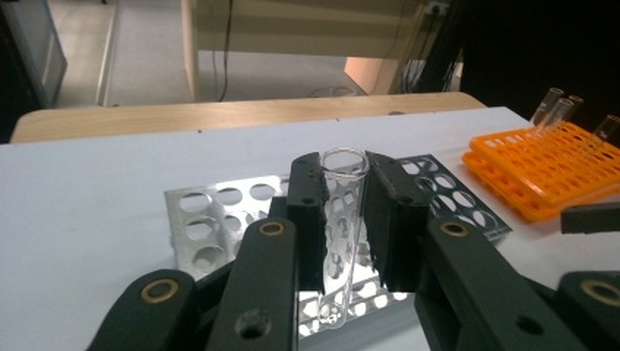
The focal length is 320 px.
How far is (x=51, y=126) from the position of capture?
15.08 inches

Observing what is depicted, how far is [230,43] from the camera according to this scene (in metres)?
1.44

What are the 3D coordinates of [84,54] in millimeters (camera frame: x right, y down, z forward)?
(-1376, -736, 1918)

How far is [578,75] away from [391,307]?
3.776ft

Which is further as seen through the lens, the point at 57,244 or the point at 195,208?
the point at 57,244

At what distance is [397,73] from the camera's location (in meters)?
1.81

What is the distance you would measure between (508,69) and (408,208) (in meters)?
1.44

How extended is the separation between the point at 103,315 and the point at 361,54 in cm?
168.7

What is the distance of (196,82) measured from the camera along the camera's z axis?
1.56 meters

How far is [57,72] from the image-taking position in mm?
1494

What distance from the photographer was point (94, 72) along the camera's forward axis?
1777 mm

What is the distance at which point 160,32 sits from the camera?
2416 mm

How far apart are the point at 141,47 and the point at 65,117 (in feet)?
6.87

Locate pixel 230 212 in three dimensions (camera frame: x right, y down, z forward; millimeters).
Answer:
(-52, 24, 209)

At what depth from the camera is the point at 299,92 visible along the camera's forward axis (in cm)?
202.1

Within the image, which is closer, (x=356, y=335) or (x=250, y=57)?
(x=356, y=335)

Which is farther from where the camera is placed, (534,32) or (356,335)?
(534,32)

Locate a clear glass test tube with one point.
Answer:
(339, 225)
